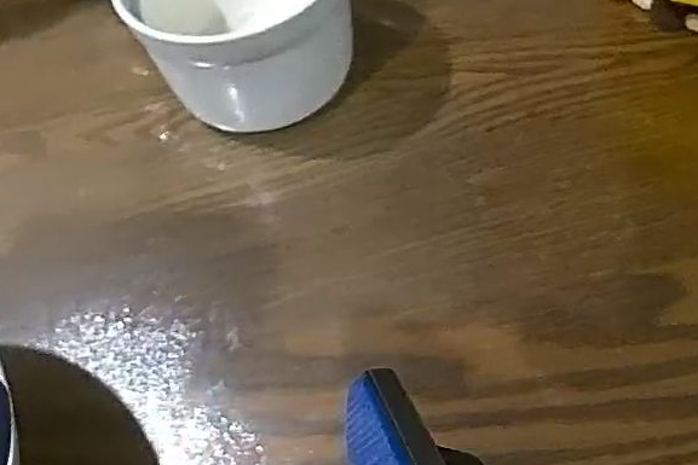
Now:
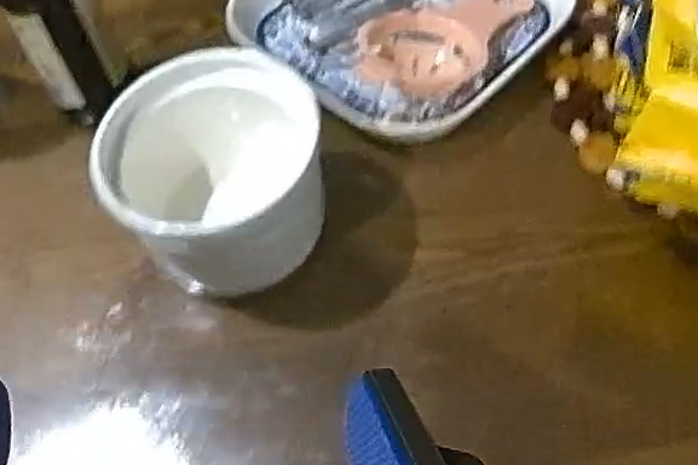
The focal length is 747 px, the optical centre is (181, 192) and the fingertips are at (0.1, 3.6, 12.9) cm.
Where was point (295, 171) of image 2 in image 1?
out of view
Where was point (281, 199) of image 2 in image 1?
[314, 9]
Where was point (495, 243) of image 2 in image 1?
[530, 63]
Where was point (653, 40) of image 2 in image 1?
out of view
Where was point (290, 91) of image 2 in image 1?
out of view
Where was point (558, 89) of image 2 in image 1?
out of view
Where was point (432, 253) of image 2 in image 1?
[468, 75]
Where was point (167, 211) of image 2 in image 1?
[195, 29]
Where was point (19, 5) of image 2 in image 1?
out of view
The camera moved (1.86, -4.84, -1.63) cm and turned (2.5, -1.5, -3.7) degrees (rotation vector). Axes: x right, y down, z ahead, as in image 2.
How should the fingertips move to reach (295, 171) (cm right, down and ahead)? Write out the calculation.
In image 1: out of view, so can't triangulate
Depth by eye ≈ 24.4 cm
Right of the camera = (x − centre x) × depth / focal length = (295 − 181) × 24.4 / 747 = 3.7 cm
Down from the camera = (y − centre y) × depth / focal length = (171 − 192) × 24.4 / 747 = -0.7 cm
From the fingertips = (right, down, depth) − fingertips = (3.7, -0.7, 24.4) − (0.1, 3.6, 12.9) = (3.6, -4.3, 11.5) cm
Would the fingertips close on that exact spot? no
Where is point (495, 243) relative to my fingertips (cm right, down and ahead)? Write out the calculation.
In image 1: (530, 63)
Lens distortion: too large to triangulate
Depth by eye ≈ 27.5 cm
Right of the camera ≈ 12.3 cm
Down from the camera ≈ 2.0 cm
From the fingertips = (right, down, depth) − fingertips = (12.3, 2.0, 27.5) − (0.1, 3.6, 12.9) = (12.2, -1.6, 14.6) cm
Would the fingertips close on that exact spot? no
